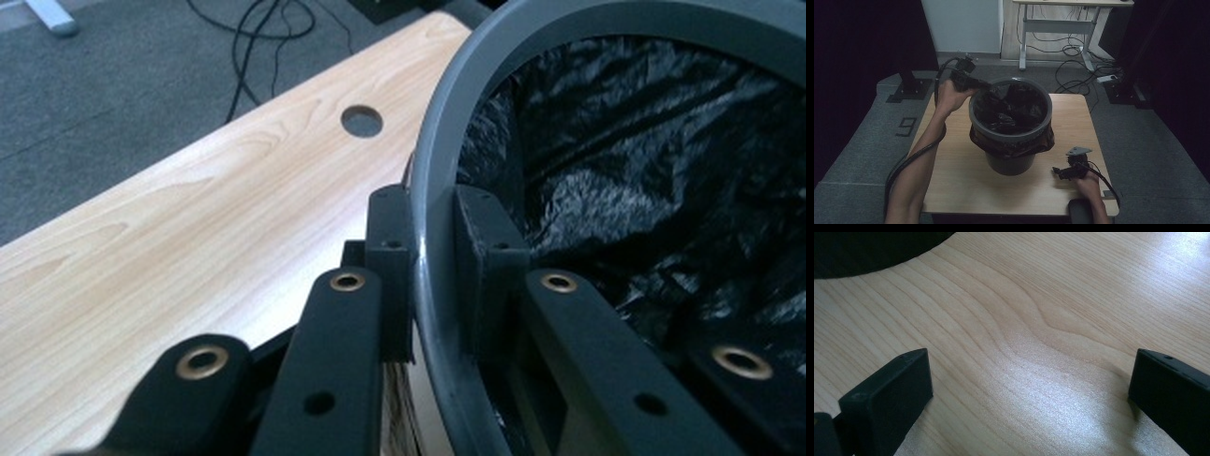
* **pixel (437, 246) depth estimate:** 9.7 cm
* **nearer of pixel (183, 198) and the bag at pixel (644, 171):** the bag at pixel (644, 171)
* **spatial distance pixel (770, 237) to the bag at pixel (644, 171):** 7.4 cm
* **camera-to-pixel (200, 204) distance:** 39.1 cm
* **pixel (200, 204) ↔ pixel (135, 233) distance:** 5.9 cm
